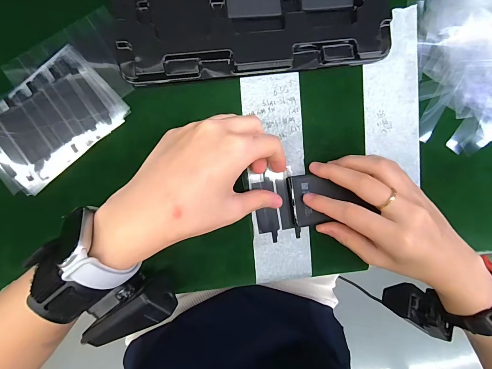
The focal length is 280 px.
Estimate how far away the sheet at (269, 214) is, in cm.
24.8
